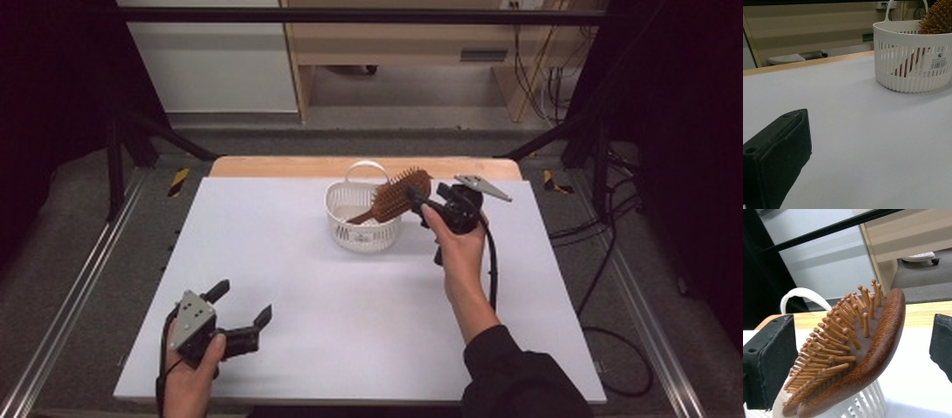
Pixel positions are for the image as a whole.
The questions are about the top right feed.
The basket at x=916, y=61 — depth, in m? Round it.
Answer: 0.28
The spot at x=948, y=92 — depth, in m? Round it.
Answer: 0.31
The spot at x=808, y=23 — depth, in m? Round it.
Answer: 1.37
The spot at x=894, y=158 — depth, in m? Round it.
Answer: 0.21
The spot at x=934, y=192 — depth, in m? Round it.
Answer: 0.17
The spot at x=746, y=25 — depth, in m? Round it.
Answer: 1.26
